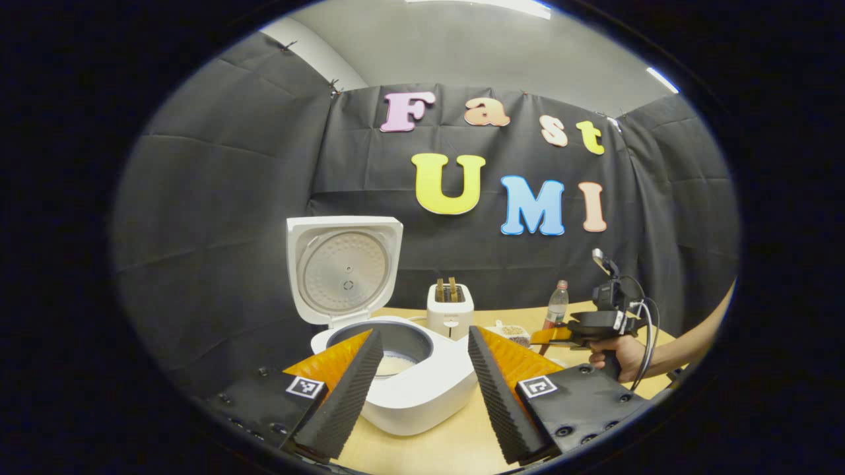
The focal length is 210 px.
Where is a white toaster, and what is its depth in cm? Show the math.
Position in the image: (450, 310)
Opposite edges: (426, 308), (474, 309)
Apparent span = sqrt((474 - 426)^2 + (309 - 308)^2) = 48 px
Actual span: about 12.8 cm
Depth = focal length * actual span / apparent span = 210 * 12.8 / 48 = 56.0 cm
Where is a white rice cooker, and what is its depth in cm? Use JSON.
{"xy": [422, 396], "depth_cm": 19.1}
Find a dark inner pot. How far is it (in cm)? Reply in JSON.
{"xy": [396, 359], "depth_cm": 46.0}
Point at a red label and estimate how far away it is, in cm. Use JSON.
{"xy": [554, 318], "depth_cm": 50.9}
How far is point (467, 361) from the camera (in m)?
0.266
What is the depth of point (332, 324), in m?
0.395
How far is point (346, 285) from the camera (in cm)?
40.7
